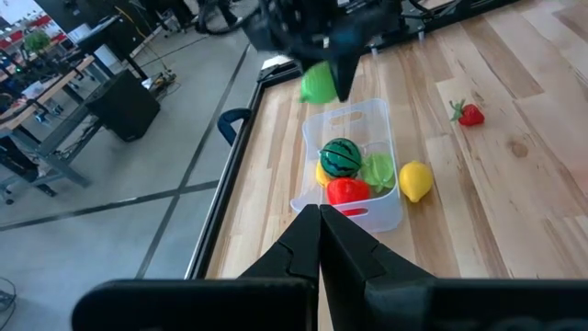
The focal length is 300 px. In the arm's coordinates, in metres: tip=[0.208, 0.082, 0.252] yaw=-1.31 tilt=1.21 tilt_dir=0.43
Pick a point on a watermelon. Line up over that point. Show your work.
Watermelon: at (340, 153)
Where the gripper would land: below the picture
Offset right in the picture ~ -0.030 m
Offset up in the picture ~ 0.266 m
Picture right, in the arm's axes = (cos(yaw), sin(yaw)) = (cos(-1.31), sin(-1.31)) = (0.258, -0.966)
Picture up, in the arm's axes = (-sin(yaw), cos(yaw)) = (0.966, 0.258)
Move = offset right * picture right + offset up * picture up = -0.030 * (0.258, -0.966) + 0.266 * (0.966, 0.258) = (0.249, 0.098) m
New position = tip + move = (0.208, 0.082) + (0.249, 0.098) = (0.457, 0.180) m
Distance to move = sqrt(0.249**2 + 0.098**2) = 0.268 m
Lined up to begin with (within 0.02 m)? 0.268 >= 0.02, so no
